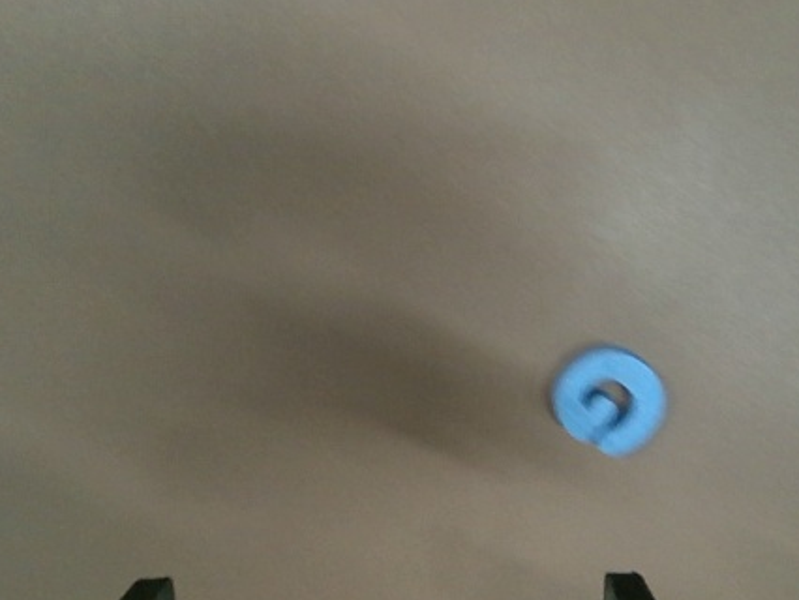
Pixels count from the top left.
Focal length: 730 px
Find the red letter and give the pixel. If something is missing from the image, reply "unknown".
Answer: unknown
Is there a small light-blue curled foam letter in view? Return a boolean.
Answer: True
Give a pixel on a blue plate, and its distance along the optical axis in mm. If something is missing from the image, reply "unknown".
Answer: unknown
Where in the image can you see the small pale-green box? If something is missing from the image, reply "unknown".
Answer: unknown
